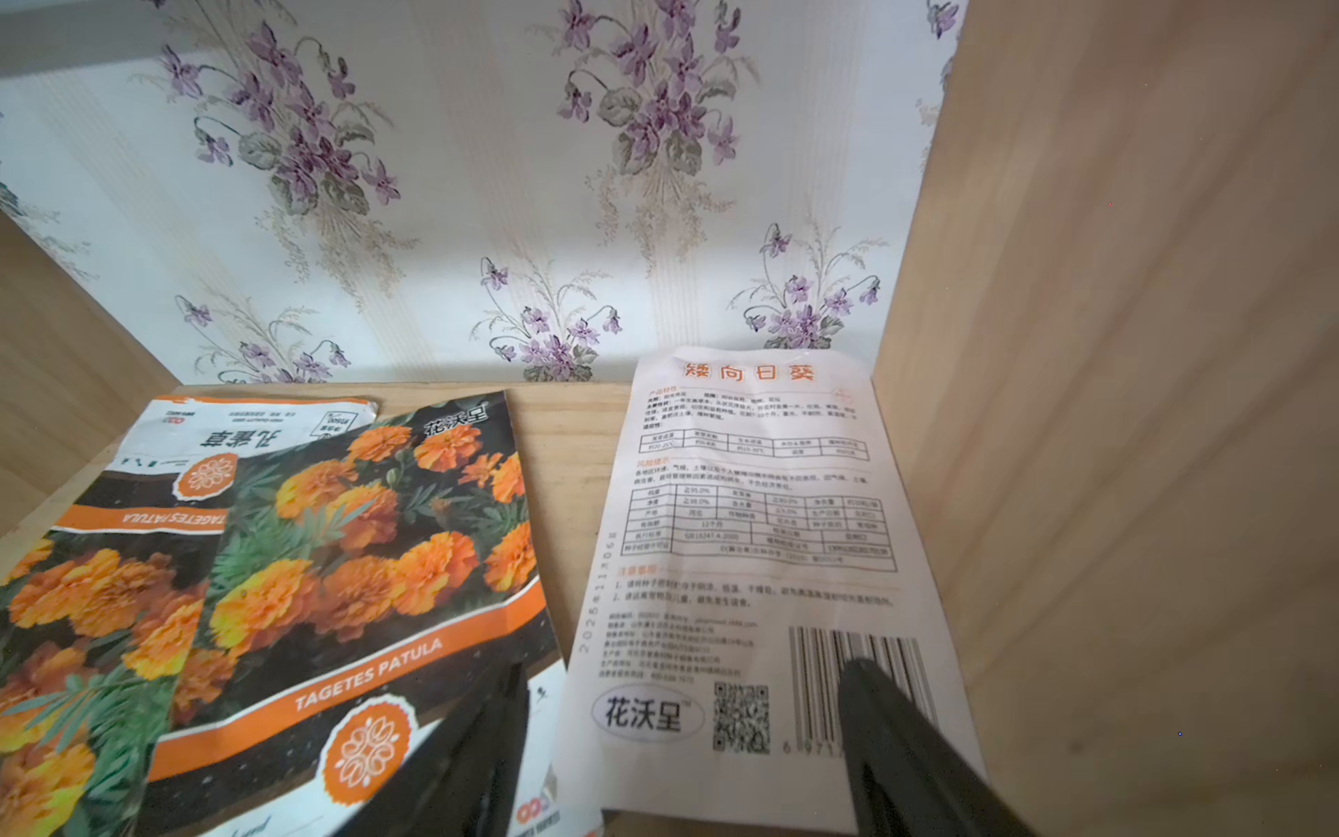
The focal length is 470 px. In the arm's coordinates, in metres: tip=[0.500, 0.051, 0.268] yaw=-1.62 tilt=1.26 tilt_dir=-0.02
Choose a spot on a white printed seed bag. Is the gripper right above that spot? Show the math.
White printed seed bag: pixel (746, 508)
Spot straight below the gripper: (691, 744)
Error right in the picture ~ 0.022 m
Error up in the picture ~ 0.069 m
Picture right, in the arm's axes = (cos(yaw), sin(yaw)) = (cos(-1.62), sin(-1.62)) = (-0.049, -0.999)
Picture up, in the arm's axes = (-sin(yaw), cos(yaw)) = (0.999, -0.049)
Move = error right * picture right + error up * picture up = 0.022 * (-0.049, -0.999) + 0.069 * (0.999, -0.049) = (0.068, -0.025) m
Goal = tip + move = (0.500, 0.051) + (0.068, -0.025) = (0.568, 0.026) m
Length of the move = sqrt(0.068**2 + (-0.025)**2) = 0.072 m
Lined up (within 0.02 m)? 0.072 >= 0.02, so no
